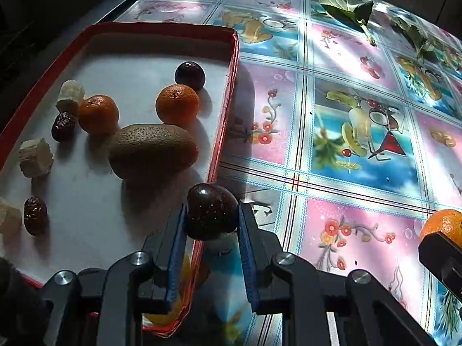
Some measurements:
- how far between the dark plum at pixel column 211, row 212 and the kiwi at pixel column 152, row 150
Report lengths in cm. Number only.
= 6.5
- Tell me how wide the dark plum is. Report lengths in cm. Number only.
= 2.4
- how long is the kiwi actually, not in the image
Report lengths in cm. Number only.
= 6.0
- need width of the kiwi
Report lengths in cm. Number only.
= 3.7
